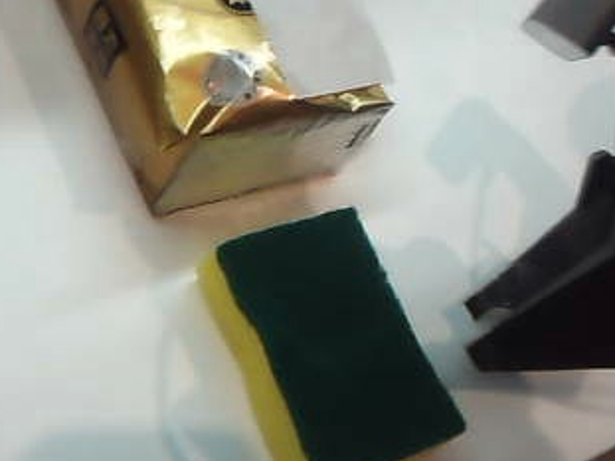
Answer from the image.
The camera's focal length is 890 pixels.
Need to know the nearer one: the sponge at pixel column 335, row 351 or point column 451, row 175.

sponge at pixel column 335, row 351

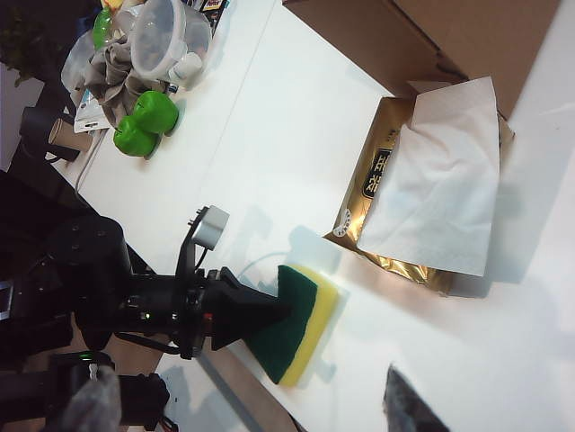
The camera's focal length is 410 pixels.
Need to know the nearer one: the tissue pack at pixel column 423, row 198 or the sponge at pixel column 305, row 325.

tissue pack

